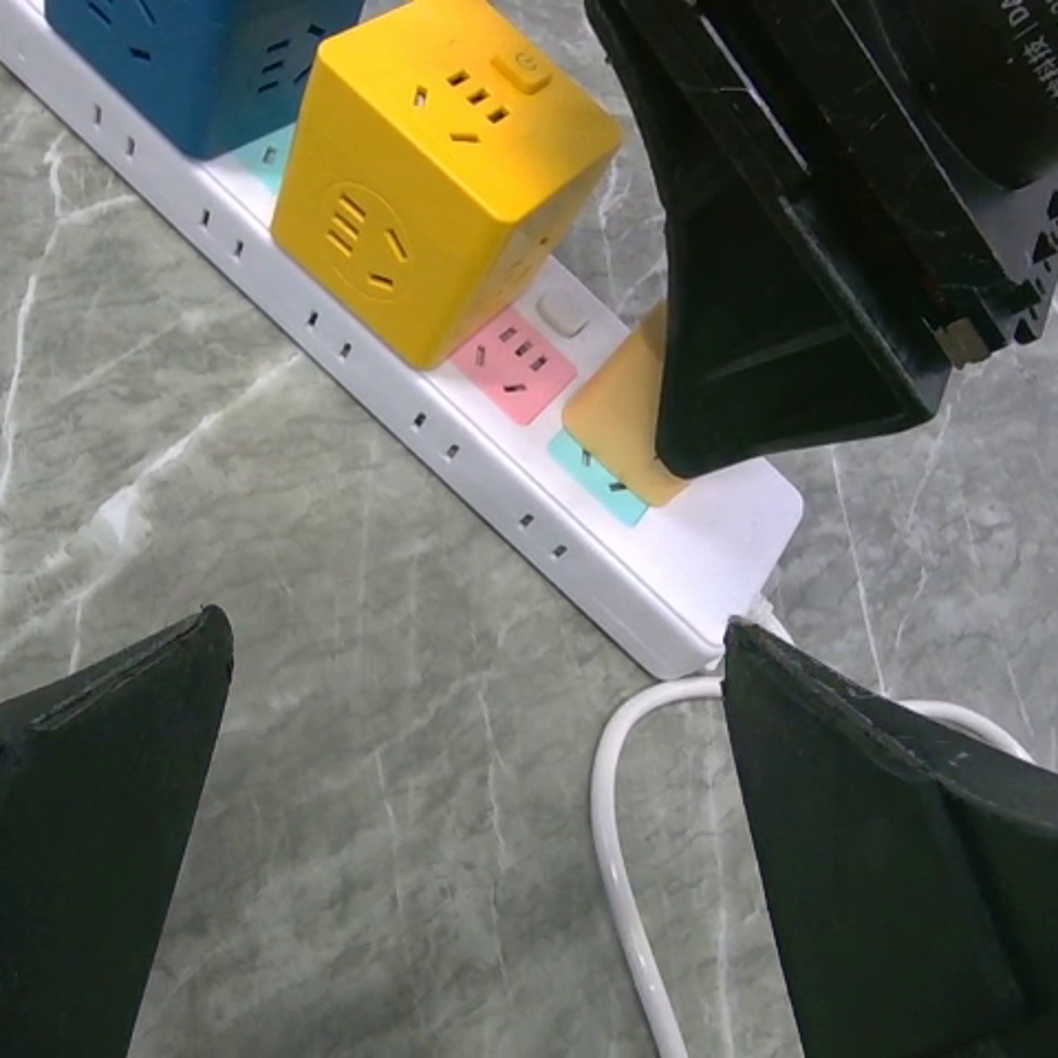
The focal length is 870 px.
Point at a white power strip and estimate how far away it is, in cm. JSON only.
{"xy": [660, 583], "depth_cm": 24.0}
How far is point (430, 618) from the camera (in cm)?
24.1
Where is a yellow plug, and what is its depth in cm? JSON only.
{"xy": [611, 417], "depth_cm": 23.9}
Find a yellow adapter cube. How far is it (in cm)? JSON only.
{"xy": [450, 155], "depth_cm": 18.9}
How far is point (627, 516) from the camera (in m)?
0.24
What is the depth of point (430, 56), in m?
0.20
